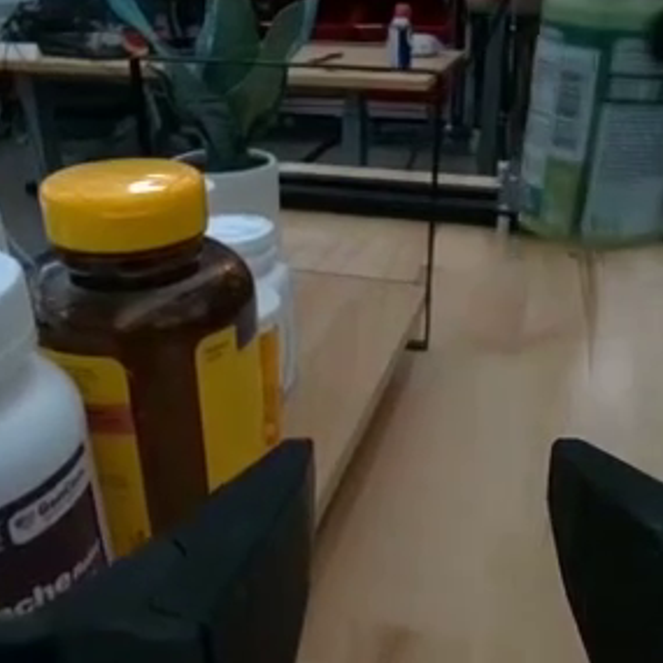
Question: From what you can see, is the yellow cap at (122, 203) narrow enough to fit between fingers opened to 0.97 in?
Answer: no

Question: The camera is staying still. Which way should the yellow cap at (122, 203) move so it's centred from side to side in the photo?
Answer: right

